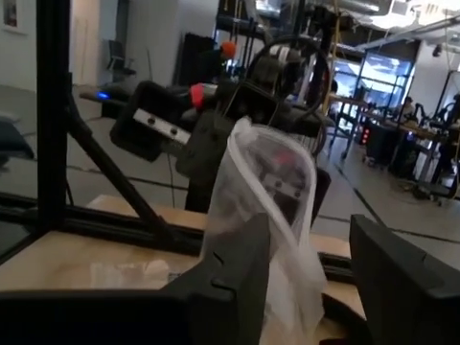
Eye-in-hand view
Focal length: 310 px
| lateral move to align with the bag located at (x=274, y=167) (cm) | left: 1.1 |
| camera range to the bag located at (x=274, y=167) (cm) | 16.0 |
